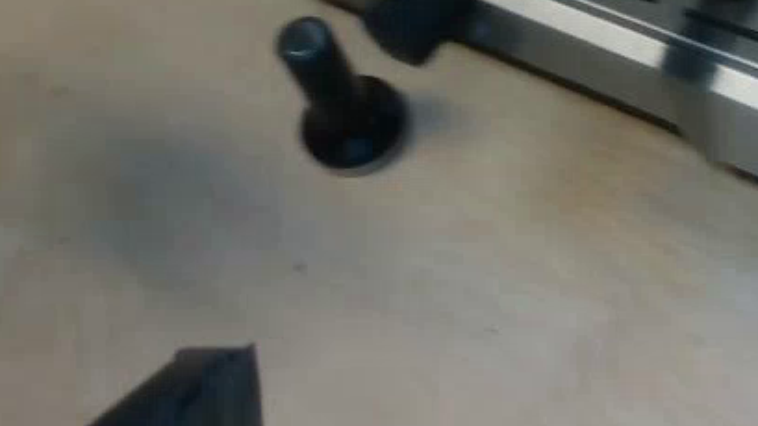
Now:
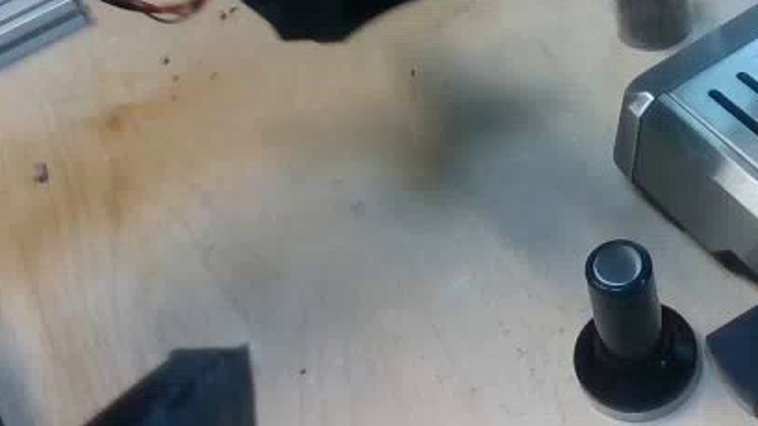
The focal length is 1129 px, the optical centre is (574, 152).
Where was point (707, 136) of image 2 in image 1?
out of view
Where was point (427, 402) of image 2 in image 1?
[185, 227]
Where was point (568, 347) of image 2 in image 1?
[293, 141]
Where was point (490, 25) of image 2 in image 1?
out of view
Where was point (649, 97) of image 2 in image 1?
out of view
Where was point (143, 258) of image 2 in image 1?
out of view
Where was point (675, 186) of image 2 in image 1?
out of view
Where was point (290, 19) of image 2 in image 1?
out of view
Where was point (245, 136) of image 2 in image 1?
out of view
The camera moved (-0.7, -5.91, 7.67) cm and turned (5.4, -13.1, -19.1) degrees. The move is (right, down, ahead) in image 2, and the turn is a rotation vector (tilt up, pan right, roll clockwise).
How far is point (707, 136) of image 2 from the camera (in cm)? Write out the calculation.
In image 1: out of view, so can't triangulate
Depth ≈ 46.2 cm
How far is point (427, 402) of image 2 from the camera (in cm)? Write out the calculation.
In image 1: (185, 227)
Lens distortion: small
Without the rotation = (185, 227) rotated by (-5.4, 13.1, 19.1) degrees = (431, 242)
Disparity in y = 242 − 402 = -160 px
Pixels from centre = 242 − 152 = 90 px
Depth = (focal length × move down − pixels from centre × move ahead) ÷ disparity = (1129 × (-5.91) − 90 × 7.67) ÷ (-160) = (-6672.39 − 690.3) ÷ (-160) = -7362.69 ÷ (-160) = 46.0 cm
